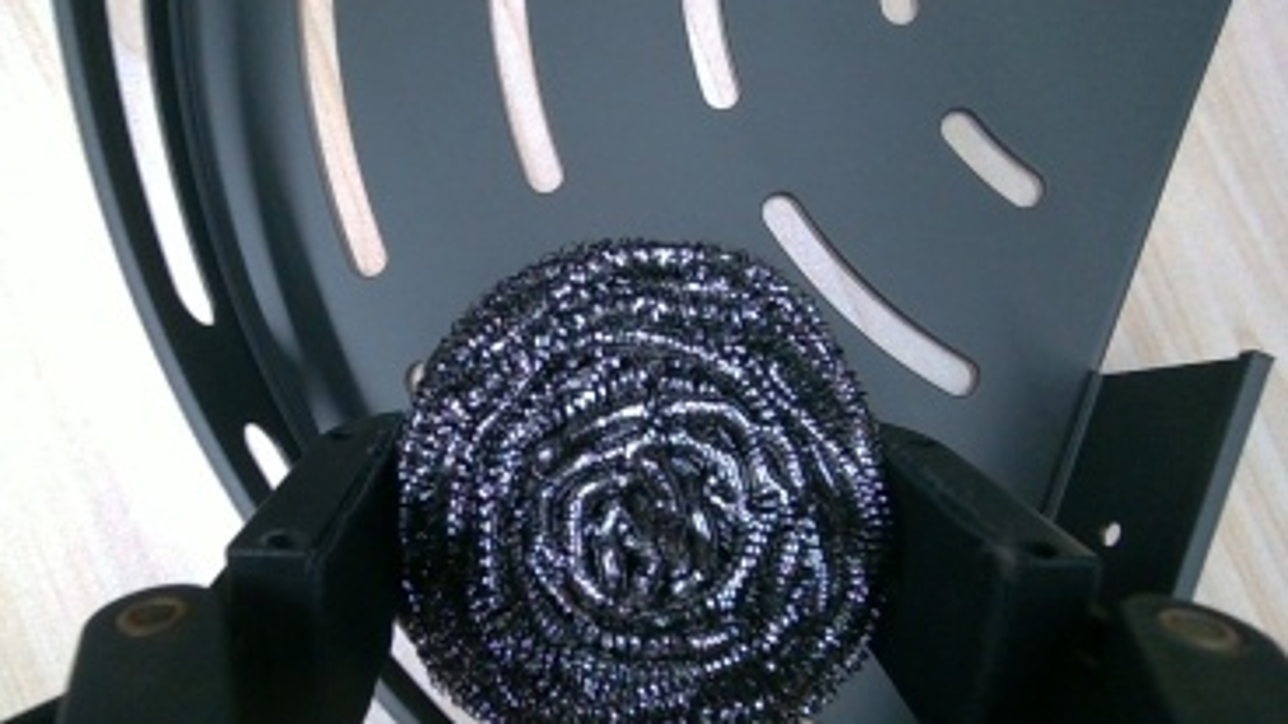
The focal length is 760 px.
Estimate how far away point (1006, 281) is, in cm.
15.3
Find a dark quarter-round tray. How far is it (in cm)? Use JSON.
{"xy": [1062, 68], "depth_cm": 15.2}
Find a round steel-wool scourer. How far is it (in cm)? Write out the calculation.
Pixel: (645, 512)
Endpoints: (404, 510), (887, 510)
Span in the image = 887 - 404 = 483 px
True span: about 4.5 cm
Depth = focal length * true span / span in the image = 760 * 4.5 / 483 = 7.1 cm
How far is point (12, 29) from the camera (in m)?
0.161
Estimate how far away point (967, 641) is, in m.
0.067
